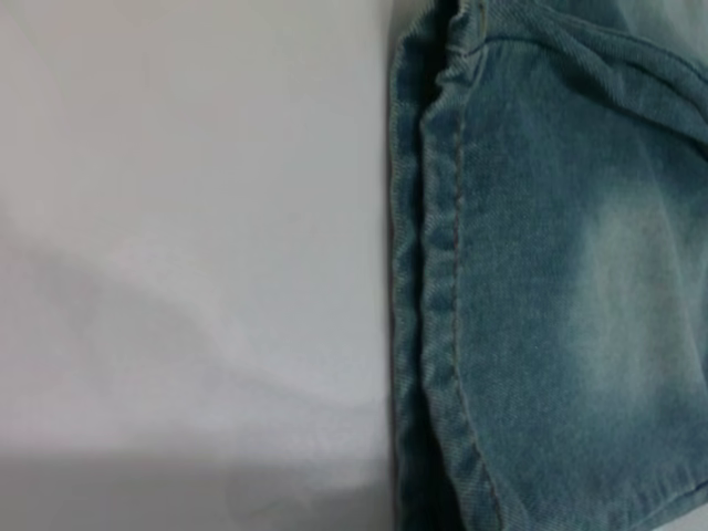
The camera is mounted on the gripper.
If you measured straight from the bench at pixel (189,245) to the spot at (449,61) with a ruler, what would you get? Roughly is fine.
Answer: ~92 millimeters.
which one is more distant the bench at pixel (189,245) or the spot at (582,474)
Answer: The spot at (582,474).
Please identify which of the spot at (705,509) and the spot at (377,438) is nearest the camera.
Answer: The spot at (377,438).
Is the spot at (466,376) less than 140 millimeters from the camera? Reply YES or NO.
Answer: NO.
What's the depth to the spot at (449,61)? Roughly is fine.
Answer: ~184 millimeters.
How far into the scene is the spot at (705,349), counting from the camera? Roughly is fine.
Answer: ~355 millimeters.
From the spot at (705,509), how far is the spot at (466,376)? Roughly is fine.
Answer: ~245 millimeters.
